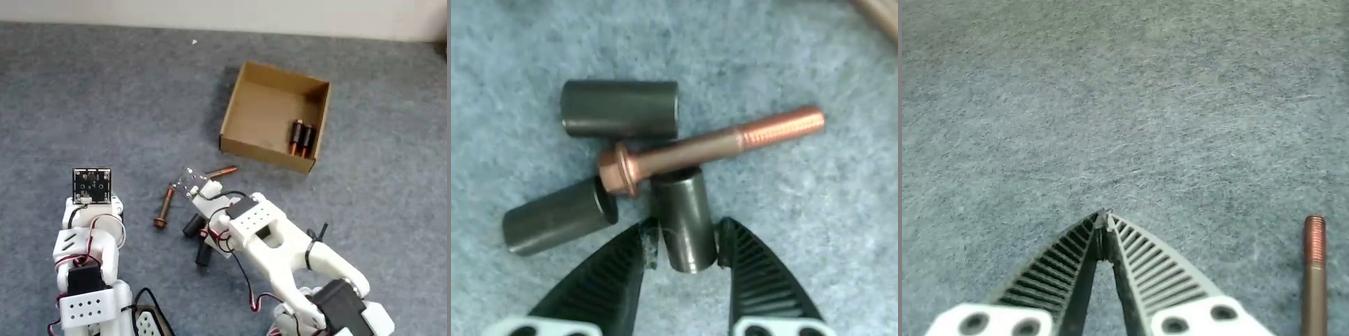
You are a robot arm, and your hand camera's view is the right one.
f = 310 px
- pixel (x=1255, y=214) camera depth: 18.1 centimetres
- pixel (x=925, y=274)–the bolt at (x=1314, y=274) distance: 22.7 centimetres
- camera-to-pixel (x=925, y=274) distance: 20.4 centimetres
- nearer of pixel (x=1180, y=39) and the bolt at (x=1314, y=274): The bolt at (x=1314, y=274)
- est. distance pixel (x=1180, y=39) to pixel (x=1180, y=148): 11.9 centimetres
- estimated depth of pixel (x=1264, y=201): 18.4 centimetres
- dist pixel (x=1264, y=201) to pixel (x=961, y=54): 33.5 centimetres
- pixel (x=1020, y=236) depth estimate: 20.5 centimetres
